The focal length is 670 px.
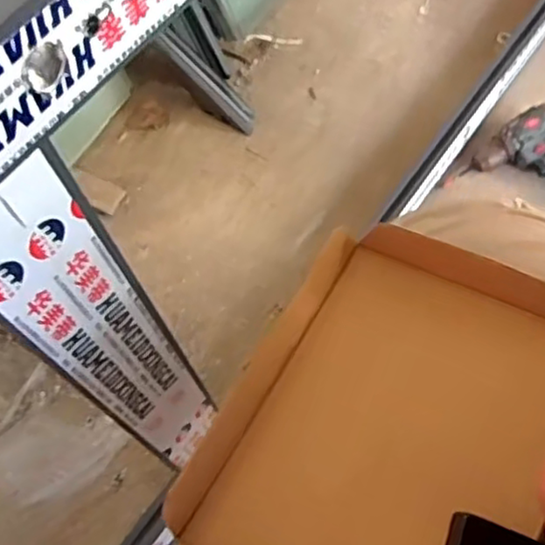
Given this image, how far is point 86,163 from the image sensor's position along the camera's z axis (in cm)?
111.3

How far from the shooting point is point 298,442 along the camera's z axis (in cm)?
33.0

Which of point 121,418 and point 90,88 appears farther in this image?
point 121,418

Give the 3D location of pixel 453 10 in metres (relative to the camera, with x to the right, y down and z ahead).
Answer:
(0.320, -0.463, 1.167)

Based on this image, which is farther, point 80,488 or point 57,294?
point 80,488

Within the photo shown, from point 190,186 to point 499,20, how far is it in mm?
622

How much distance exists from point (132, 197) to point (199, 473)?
78.3 centimetres

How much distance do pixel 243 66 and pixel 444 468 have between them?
96.3 cm

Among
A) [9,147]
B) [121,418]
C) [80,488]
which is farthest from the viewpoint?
[80,488]

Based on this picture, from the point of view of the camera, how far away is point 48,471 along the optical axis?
863 mm

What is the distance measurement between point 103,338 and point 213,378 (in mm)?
470

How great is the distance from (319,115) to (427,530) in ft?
2.928

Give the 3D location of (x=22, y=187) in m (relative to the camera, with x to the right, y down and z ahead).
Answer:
(-0.117, -0.040, 0.320)

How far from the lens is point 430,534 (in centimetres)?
30.6

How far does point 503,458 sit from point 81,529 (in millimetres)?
680

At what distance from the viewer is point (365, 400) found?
34.0 cm

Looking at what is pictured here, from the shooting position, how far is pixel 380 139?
1.077m

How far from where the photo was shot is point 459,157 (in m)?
1.009

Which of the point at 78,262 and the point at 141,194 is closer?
the point at 78,262

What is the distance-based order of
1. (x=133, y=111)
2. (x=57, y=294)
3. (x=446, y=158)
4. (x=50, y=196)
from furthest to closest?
(x=133, y=111) → (x=446, y=158) → (x=57, y=294) → (x=50, y=196)

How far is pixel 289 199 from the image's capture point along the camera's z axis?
1.022 m

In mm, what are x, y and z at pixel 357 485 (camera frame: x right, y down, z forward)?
(41, 101, 319)

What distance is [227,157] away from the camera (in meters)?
1.067
